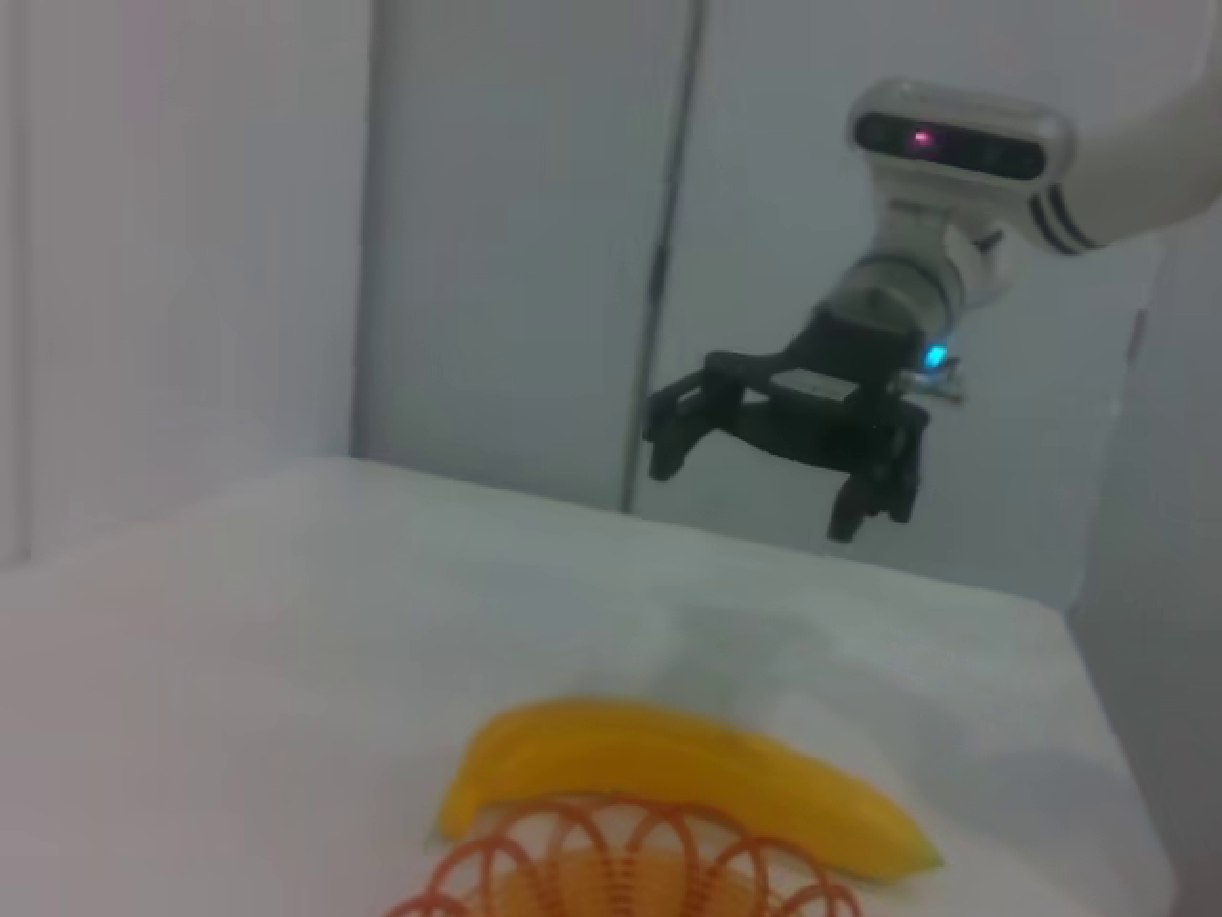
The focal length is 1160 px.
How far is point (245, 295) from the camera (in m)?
0.78
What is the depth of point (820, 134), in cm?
82.4
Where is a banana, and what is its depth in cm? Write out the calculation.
Location: (688, 763)
Edges: (460, 763), (897, 805)
Size in the image = √((897 − 460)² + (805 − 763)²) = 439 px
True size ≈ 17.2 cm
Depth = focal length × true size / size in the image = 1160 × 17.2 / 439 = 45.4 cm
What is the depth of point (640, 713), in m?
0.49
